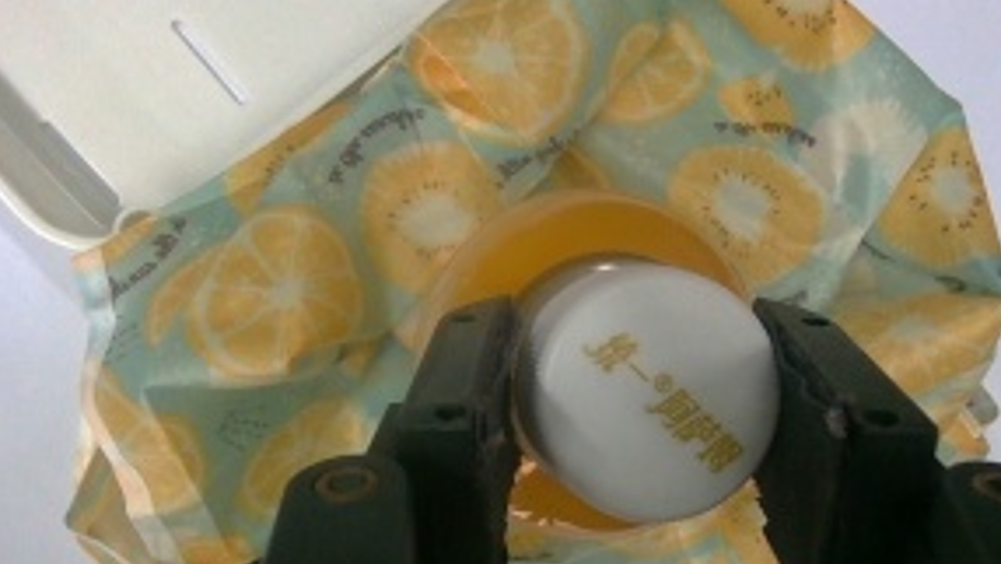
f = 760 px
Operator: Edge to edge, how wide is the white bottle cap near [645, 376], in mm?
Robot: 32 millimeters
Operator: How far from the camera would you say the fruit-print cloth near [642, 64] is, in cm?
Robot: 24.7 centimeters
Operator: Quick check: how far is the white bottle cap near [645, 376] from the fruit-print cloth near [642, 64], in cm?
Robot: 18.1 centimeters
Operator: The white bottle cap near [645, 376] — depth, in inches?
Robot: 3.6 inches
